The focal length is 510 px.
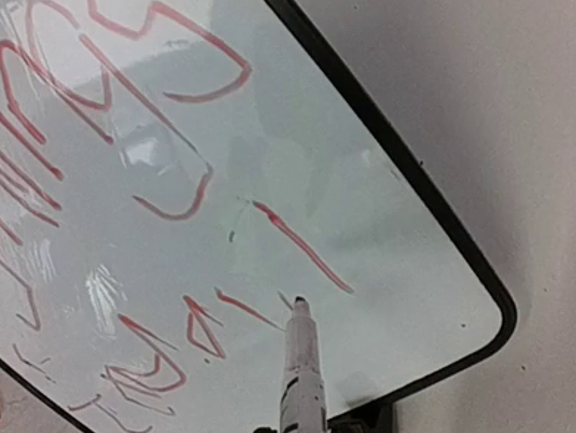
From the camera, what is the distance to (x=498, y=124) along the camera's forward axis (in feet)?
0.843

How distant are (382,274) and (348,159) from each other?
43mm

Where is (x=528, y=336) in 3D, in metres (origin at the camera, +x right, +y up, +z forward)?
(0.104, -0.053, 0.200)

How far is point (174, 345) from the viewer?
19.7 centimetres

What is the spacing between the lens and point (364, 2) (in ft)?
1.203

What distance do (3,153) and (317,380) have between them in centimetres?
13.6

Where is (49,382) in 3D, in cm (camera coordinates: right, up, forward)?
(-11.6, -8.1, 22.0)

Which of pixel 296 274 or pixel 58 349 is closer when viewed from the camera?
pixel 296 274

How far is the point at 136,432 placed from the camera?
231 mm

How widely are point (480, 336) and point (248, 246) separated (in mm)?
90

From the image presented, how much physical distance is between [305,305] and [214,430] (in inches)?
4.35

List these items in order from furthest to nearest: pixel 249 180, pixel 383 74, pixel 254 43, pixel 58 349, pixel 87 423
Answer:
pixel 383 74 → pixel 87 423 → pixel 58 349 → pixel 249 180 → pixel 254 43

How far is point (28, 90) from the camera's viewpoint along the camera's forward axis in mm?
154

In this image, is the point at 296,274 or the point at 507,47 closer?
the point at 296,274

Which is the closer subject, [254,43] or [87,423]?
[254,43]

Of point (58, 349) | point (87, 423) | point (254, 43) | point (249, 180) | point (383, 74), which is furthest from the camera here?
point (383, 74)

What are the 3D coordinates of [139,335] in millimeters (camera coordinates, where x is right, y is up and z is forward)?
(-60, -48, 197)

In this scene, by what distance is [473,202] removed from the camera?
9.63 inches

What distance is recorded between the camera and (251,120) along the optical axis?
0.494 feet

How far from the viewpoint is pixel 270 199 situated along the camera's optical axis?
0.531 ft

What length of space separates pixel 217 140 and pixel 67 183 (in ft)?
0.194

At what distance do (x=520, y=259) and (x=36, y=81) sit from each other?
21.3cm

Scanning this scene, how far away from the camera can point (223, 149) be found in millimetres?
156
